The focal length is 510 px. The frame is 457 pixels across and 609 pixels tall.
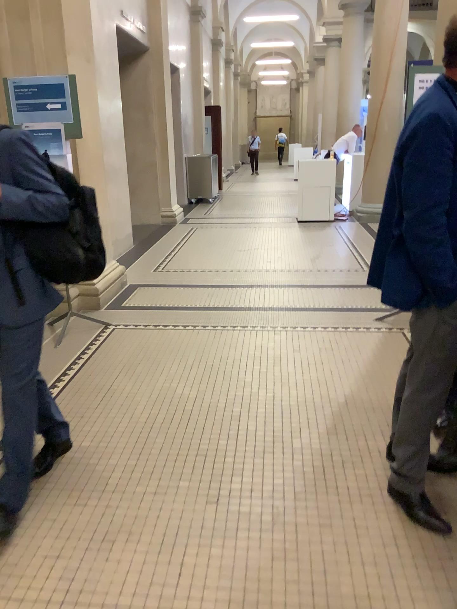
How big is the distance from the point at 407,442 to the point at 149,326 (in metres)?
2.44

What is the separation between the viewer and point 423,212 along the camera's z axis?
5.24ft

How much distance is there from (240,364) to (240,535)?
150 centimetres

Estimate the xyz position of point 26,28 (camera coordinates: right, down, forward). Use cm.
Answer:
(-146, -196, 368)

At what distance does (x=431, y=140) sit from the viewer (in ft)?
5.11

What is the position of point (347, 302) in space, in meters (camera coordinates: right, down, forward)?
(1.03, 0.04, 4.36)

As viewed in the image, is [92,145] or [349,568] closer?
[349,568]

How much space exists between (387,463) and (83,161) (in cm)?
347

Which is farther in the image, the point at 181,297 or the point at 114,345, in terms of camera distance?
the point at 181,297

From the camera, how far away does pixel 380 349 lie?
343 centimetres

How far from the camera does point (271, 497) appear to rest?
2.06 metres

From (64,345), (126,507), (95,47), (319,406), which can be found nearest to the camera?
(126,507)

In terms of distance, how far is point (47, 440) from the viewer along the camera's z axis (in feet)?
7.15

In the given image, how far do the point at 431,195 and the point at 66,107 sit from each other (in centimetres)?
285

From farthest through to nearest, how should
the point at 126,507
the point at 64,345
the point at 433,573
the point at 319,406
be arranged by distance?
the point at 64,345 > the point at 319,406 > the point at 126,507 > the point at 433,573

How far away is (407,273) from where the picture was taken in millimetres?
1765

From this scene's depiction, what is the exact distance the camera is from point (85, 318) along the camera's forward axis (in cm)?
412

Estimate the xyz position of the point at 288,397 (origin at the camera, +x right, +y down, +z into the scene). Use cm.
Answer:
(34, 56, 285)

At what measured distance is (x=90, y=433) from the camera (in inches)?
100

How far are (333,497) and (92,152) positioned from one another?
3.51 m

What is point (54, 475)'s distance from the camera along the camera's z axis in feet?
7.28

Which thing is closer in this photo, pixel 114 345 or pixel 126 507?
pixel 126 507

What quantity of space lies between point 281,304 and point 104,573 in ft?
9.61
